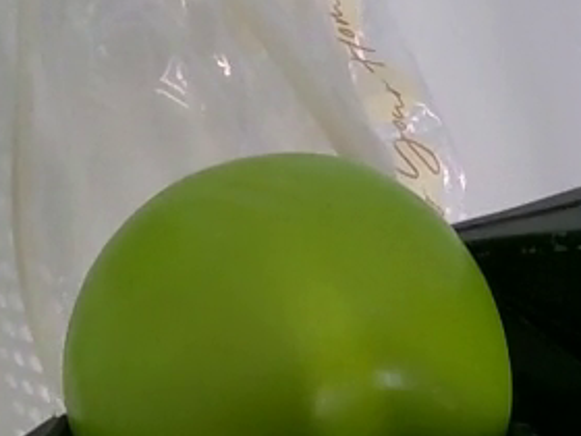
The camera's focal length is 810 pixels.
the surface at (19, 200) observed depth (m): 0.26
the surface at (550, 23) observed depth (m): 0.51
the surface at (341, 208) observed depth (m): 0.13
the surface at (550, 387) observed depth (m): 0.17
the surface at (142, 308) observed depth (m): 0.12
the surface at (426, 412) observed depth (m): 0.12
